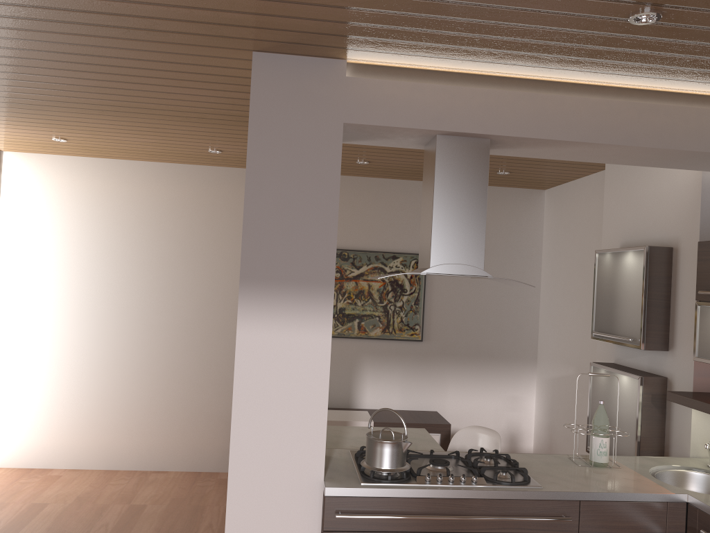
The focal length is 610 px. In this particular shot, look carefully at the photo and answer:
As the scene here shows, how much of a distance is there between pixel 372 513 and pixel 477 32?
194 cm

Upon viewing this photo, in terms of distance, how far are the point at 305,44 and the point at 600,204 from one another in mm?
3102

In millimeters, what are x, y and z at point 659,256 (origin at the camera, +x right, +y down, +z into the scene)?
(1753, -58, 3545)

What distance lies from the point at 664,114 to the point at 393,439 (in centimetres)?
190

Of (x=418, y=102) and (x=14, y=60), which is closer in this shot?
(x=418, y=102)

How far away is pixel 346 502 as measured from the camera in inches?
99.7

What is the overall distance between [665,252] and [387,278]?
2546 millimetres

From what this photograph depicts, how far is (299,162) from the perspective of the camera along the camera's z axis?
2.61 metres

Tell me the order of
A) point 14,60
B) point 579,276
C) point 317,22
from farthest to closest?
point 579,276 → point 14,60 → point 317,22

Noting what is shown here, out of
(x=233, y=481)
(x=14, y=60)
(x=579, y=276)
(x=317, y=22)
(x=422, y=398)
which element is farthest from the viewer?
(x=422, y=398)

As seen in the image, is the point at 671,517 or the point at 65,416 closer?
the point at 671,517

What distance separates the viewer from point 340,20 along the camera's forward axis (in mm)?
2237

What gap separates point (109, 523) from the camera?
13.9 ft

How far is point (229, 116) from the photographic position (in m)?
3.69

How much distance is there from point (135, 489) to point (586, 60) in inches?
175

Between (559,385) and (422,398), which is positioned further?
(422,398)

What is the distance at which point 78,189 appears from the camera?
5.34 meters

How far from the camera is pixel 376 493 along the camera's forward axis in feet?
8.35

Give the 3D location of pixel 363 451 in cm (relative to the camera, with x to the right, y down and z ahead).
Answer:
(4, 88, 293)

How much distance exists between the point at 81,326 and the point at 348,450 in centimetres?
326

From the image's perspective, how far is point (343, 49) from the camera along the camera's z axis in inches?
99.2

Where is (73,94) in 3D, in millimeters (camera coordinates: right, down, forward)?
(-1552, -951, 3395)

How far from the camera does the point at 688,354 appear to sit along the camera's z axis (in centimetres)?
337
